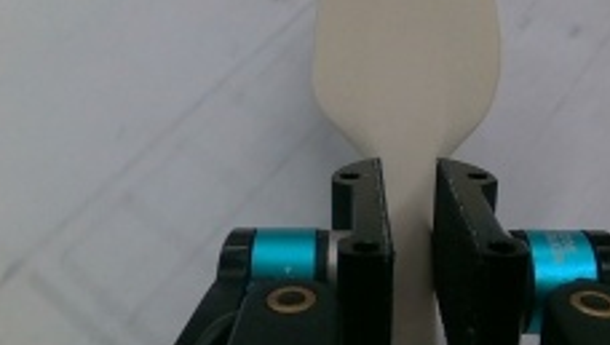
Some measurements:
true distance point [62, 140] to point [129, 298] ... 5 centimetres
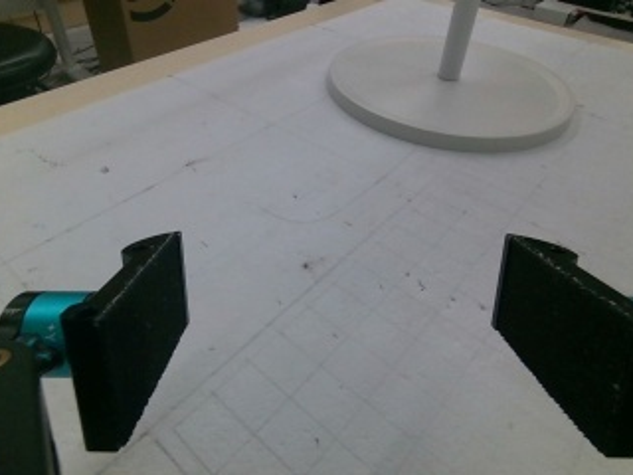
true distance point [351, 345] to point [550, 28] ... 57 centimetres
